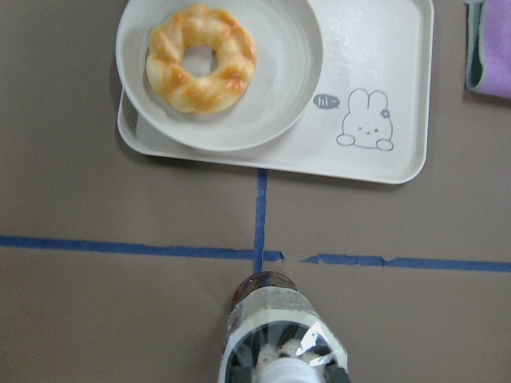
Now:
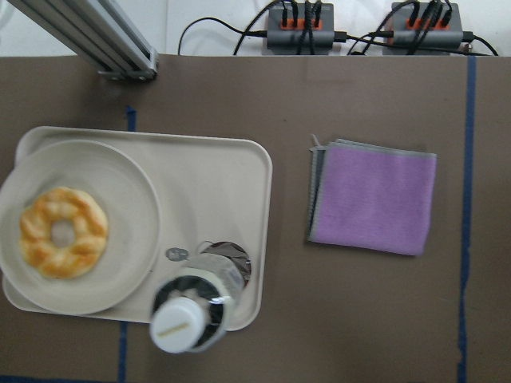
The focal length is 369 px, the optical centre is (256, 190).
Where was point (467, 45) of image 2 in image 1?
out of view
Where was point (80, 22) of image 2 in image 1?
out of view
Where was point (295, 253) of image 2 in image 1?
[454, 107]
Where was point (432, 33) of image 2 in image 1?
out of view
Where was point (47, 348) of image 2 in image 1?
[165, 205]
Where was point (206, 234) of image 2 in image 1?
[359, 80]
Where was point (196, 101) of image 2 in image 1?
out of view
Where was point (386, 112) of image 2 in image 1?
out of view
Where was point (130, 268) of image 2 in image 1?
[276, 110]
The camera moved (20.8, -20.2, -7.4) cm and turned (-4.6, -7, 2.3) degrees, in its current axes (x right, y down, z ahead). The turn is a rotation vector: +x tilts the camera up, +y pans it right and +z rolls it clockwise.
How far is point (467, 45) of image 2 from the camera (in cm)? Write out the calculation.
In image 1: out of view, so can't triangulate
Depth ~ 51.3 cm
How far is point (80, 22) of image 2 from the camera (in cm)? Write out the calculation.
In image 1: out of view, so can't triangulate
Depth ~ 31.1 cm
